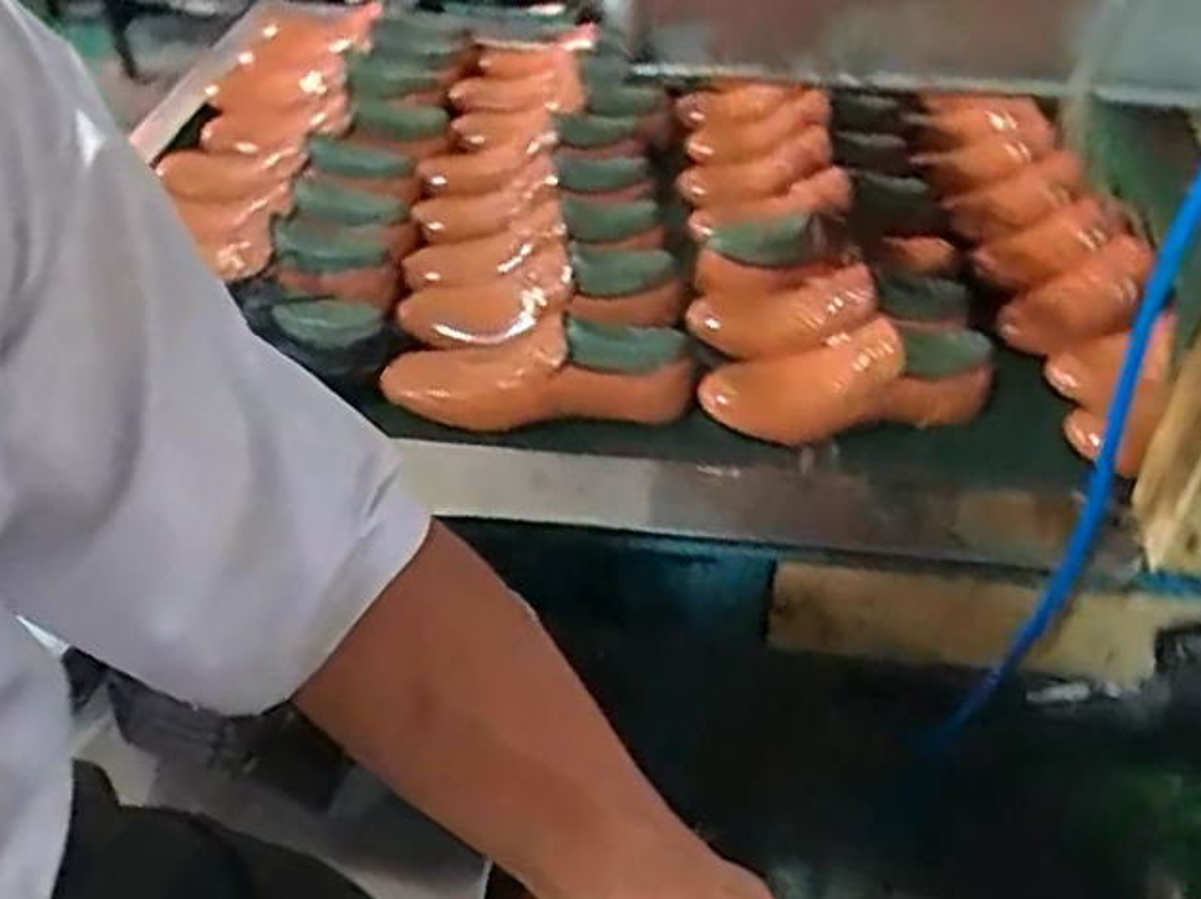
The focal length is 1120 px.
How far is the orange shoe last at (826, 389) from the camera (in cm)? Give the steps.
Endpoints: (696, 398), (992, 358)
Actual size ~ 24.9 cm
Apparent size = sqrt((992 - 696)**2 + (398 - 358)**2) = 299 px
Depth = focal length * actual size / apparent size = 1120 * 24.9 / 299 = 93.3 cm
